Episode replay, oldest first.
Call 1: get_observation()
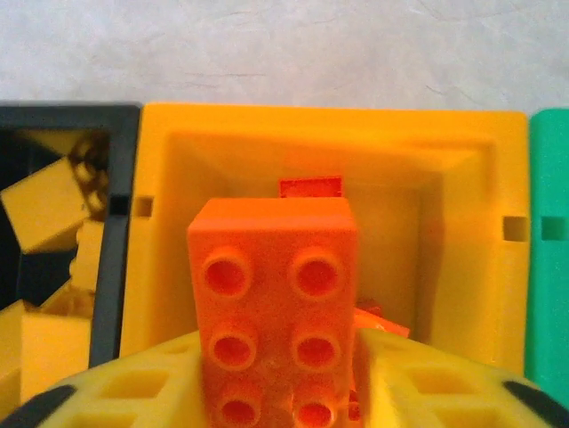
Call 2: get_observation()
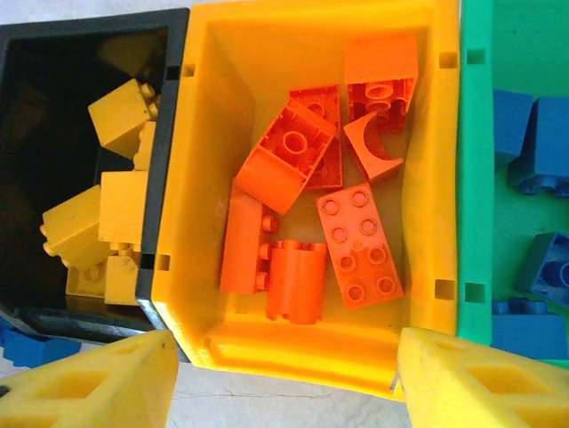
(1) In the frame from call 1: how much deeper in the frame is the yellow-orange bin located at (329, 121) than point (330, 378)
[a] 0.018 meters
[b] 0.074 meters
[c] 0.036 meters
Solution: [c] 0.036 meters
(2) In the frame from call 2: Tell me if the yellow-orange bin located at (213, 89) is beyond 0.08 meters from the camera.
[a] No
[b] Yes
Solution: [b] Yes
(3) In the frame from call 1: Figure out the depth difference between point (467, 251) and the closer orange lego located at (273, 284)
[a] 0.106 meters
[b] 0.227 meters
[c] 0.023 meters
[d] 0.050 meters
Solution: [d] 0.050 meters
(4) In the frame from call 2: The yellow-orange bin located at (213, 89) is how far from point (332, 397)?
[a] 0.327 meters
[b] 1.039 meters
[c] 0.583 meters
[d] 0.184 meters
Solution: [d] 0.184 meters
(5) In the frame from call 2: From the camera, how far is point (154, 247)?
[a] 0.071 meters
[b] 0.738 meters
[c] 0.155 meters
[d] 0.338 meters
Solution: [c] 0.155 meters
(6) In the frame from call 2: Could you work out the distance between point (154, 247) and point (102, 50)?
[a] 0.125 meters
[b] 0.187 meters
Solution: [a] 0.125 meters
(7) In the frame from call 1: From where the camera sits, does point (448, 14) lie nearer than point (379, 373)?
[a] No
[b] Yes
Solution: [a] No
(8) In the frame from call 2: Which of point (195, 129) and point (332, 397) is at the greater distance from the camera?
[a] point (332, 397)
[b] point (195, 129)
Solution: [a] point (332, 397)
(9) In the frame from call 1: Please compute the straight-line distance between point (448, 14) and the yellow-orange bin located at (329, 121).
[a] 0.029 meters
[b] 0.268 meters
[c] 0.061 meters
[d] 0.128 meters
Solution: [d] 0.128 meters
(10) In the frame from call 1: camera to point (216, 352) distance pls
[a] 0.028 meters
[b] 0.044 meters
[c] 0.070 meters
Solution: [c] 0.070 meters
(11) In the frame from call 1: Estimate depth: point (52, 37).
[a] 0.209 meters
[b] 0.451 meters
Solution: [a] 0.209 meters
